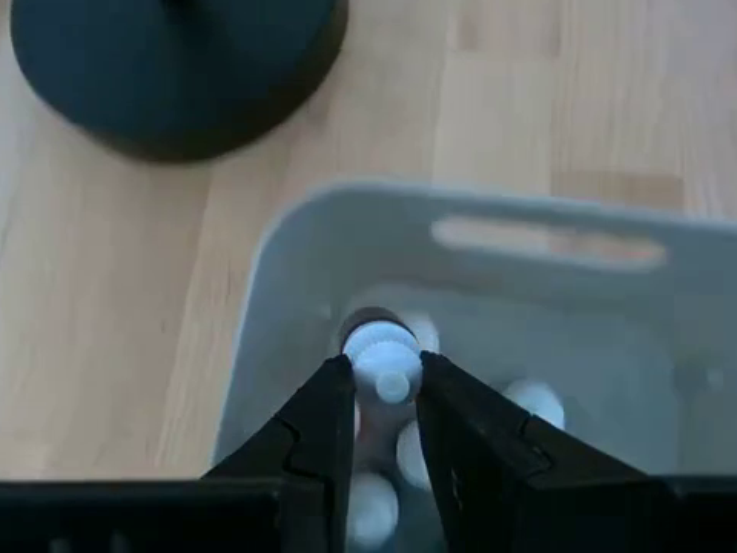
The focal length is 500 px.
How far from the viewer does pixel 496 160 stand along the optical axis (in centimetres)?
19.7

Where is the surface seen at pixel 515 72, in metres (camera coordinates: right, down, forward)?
(0.059, -0.082, 0.205)

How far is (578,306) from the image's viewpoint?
16.7 cm

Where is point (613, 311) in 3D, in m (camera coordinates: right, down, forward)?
(0.079, 0.011, 0.165)

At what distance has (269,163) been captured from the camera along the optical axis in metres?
0.21

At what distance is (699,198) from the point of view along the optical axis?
0.19 metres

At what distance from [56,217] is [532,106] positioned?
0.678ft

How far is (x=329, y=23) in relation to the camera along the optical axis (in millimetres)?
192

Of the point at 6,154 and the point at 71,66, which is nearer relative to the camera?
the point at 71,66

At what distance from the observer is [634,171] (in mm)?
191

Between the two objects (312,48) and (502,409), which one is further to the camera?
(312,48)

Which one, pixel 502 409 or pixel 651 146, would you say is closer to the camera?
pixel 502 409

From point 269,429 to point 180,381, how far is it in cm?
13.4

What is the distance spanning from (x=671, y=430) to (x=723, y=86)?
5.10 inches

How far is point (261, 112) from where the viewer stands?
19.5 centimetres

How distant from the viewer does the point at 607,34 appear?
20.5 centimetres

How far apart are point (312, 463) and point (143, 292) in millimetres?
163

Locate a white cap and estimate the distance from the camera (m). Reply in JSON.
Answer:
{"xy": [383, 363], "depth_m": 0.098}
